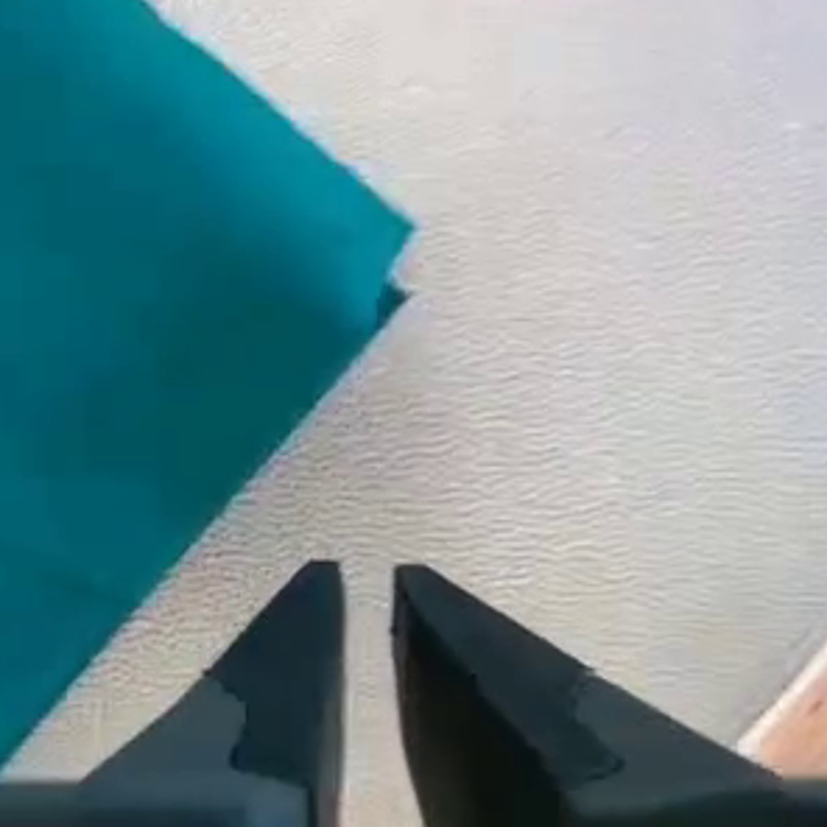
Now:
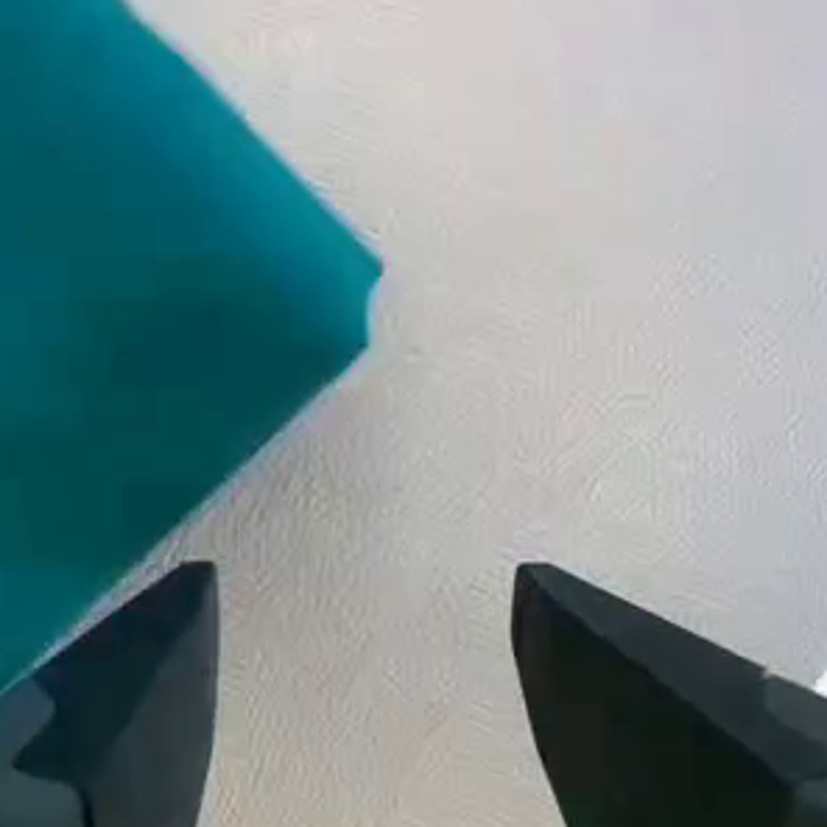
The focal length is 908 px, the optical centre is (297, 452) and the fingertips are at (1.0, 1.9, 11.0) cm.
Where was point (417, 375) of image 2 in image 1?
[450, 305]
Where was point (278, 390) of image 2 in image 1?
[313, 369]
